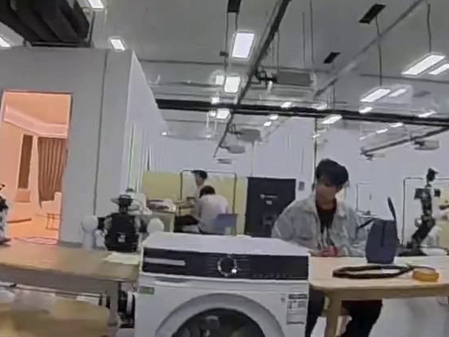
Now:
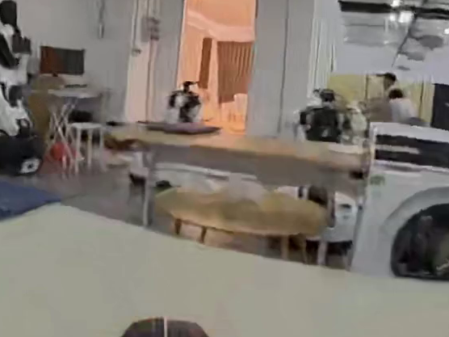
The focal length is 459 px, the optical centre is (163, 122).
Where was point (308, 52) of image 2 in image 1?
[121, 151]
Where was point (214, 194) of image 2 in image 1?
[7, 303]
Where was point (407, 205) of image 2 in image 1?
[178, 313]
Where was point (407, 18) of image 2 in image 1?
[225, 115]
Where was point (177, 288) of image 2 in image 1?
out of view
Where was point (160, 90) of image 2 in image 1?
out of view
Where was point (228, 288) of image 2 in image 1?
out of view
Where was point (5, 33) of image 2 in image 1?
out of view
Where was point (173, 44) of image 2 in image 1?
out of view
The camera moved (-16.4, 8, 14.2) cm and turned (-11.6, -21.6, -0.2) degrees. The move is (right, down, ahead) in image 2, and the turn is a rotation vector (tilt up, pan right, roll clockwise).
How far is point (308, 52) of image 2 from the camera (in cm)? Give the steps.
Same point in image 1: (121, 151)
Lens distortion: too large to triangulate
Estimated depth ≈ 625.1 cm
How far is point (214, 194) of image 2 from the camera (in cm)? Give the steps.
Same point in image 1: (7, 303)
Lens distortion: too large to triangulate
Estimated depth ≈ 211.1 cm
